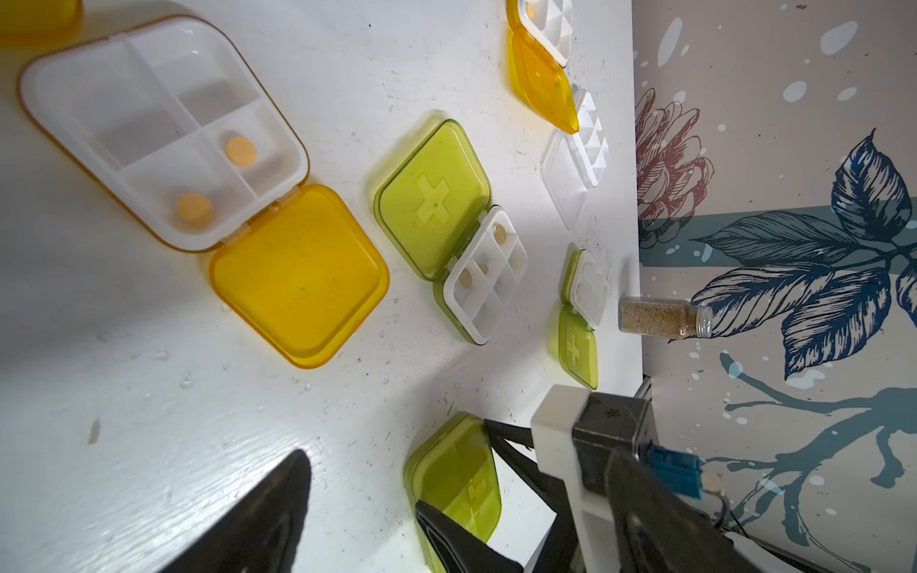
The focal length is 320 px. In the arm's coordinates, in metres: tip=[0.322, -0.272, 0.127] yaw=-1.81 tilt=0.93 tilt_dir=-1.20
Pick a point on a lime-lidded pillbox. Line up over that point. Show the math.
Lime-lidded pillbox: at (453, 235)
Spot straight below the gripper: (303, 384)
Gap right in the picture ≈ 0.110 m
Gap up in the picture ≈ 0.084 m
Picture right, in the arm's axes = (cos(yaw), sin(yaw)) = (cos(-1.81), sin(-1.81)) = (-0.237, -0.972)
Picture up, in the arm's axes = (-sin(yaw), cos(yaw)) = (0.972, -0.237)
Move = gap right * picture right + gap up * picture up = 0.110 * (-0.237, -0.972) + 0.084 * (0.972, -0.237) = (0.056, -0.127) m
Target = tip + move = (0.322, -0.272) + (0.056, -0.127) = (0.378, -0.399) m
Length of the move = sqrt(0.056^2 + (-0.127)^2) = 0.139 m
Lined up already (within 0.02 m)? 0.139 >= 0.02, so no
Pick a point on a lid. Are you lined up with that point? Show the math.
Lid: at (434, 196)
Spot straight below the gripper: (303, 384)
Gap right in the picture ≈ 0.090 m
Gap up in the picture ≈ 0.108 m
Picture right, in the arm's axes = (cos(yaw), sin(yaw)) = (cos(-1.81), sin(-1.81)) = (-0.237, -0.972)
Picture up, in the arm's axes = (-sin(yaw), cos(yaw)) = (0.972, -0.237)
Move = gap right * picture right + gap up * picture up = 0.090 * (-0.237, -0.972) + 0.108 * (0.972, -0.237) = (0.084, -0.113) m
Target = tip + move = (0.322, -0.272) + (0.084, -0.113) = (0.406, -0.385) m
Length of the move = sqrt(0.084^2 + (-0.113)^2) = 0.141 m
Lined up (within 0.02 m)? 0.141 >= 0.02, so no
